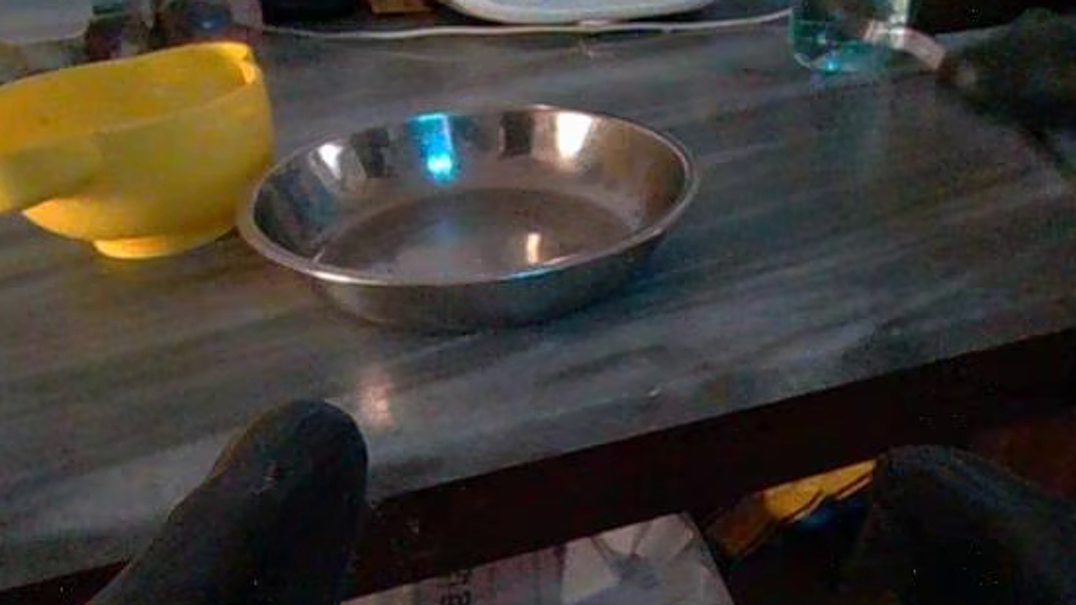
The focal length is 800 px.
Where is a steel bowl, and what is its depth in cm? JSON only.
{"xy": [439, 222], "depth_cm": 31.0}
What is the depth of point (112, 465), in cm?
21.0
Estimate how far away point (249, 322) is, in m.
0.264
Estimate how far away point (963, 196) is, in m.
0.318
